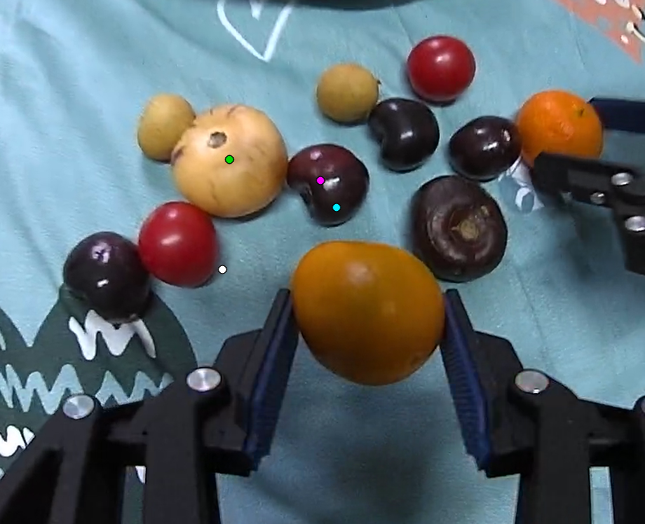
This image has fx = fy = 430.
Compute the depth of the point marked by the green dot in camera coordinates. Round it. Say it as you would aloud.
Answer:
Fifteen centimetres.
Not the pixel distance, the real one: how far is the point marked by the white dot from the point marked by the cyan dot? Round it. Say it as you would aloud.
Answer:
Five centimetres.
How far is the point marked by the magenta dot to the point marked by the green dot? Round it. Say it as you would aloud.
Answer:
Three centimetres.
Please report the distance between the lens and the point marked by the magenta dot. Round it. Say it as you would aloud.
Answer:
Sixteen centimetres.
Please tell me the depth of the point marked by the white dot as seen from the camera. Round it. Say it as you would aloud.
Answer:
Seventeen centimetres.
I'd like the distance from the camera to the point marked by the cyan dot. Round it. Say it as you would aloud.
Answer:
Sixteen centimetres.
